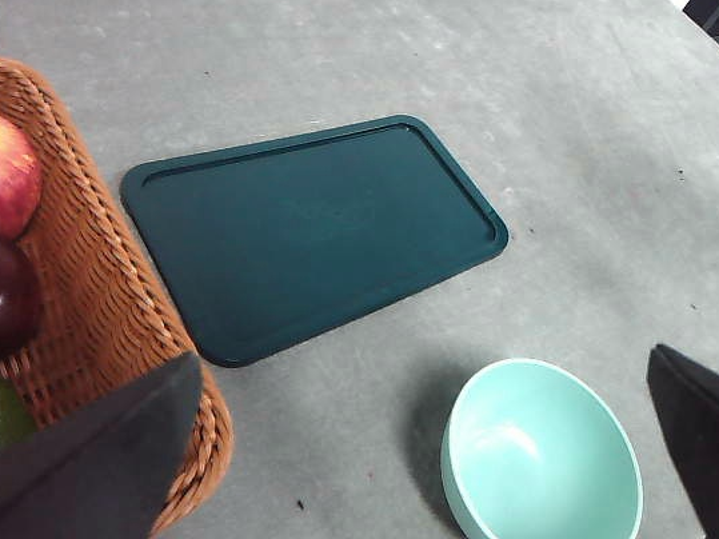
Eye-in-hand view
Measured left/right from the fingertips, the avocado at pixel (x=6, y=412) sits 183 mm left.
In the pointing direction, the distance still to close between the jaws and the avocado at pixel (x=6, y=412) is 111 mm.
